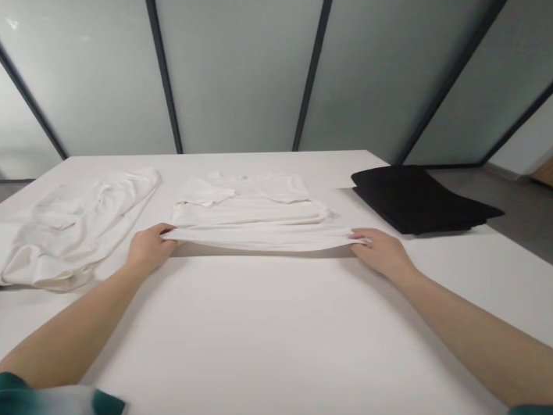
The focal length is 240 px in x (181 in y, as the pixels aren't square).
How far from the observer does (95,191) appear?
1.968 ft

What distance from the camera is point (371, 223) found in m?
0.615

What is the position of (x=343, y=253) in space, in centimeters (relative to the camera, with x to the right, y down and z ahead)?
(11.5, 11.0, 46.1)

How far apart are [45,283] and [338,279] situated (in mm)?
450

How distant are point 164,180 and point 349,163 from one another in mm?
642

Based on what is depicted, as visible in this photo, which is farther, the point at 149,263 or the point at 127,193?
the point at 127,193

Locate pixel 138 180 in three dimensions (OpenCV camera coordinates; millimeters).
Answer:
(-421, -113, 684)

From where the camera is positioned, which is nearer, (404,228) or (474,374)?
(474,374)

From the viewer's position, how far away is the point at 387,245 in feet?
1.501

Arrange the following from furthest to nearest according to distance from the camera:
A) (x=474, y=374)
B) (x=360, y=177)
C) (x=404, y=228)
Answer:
(x=360, y=177) → (x=404, y=228) → (x=474, y=374)

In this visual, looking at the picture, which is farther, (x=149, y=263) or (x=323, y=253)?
(x=323, y=253)

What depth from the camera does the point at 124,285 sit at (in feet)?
1.054

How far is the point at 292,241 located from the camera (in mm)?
481

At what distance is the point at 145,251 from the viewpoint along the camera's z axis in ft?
1.219

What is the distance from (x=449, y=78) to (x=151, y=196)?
8.141 feet

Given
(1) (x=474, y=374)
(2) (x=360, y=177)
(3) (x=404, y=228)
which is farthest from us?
(2) (x=360, y=177)

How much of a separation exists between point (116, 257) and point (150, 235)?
117 millimetres

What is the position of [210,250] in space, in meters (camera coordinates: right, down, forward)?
(-0.122, 0.106, 0.427)

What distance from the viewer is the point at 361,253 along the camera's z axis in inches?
18.10

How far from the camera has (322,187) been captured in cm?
75.5

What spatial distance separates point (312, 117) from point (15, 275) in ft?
7.321

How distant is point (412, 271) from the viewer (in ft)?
1.353

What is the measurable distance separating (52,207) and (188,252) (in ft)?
1.408
